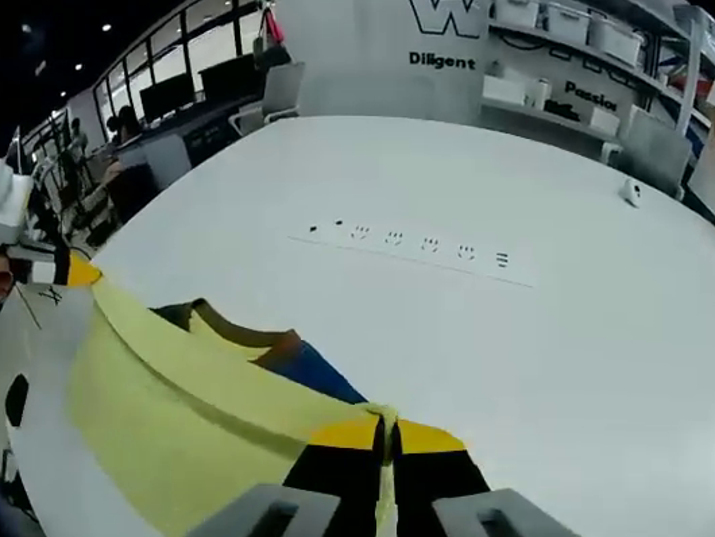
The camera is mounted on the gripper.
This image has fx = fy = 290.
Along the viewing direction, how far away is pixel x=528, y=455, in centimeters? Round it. roughly 14 cm
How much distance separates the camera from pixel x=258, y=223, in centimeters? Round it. roughly 38 cm
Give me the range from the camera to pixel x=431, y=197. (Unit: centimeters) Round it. roughly 39 cm
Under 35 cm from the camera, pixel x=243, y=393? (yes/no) yes
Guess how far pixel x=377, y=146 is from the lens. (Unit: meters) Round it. roughly 0.57 m
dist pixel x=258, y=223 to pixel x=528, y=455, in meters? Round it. roughly 0.40 m
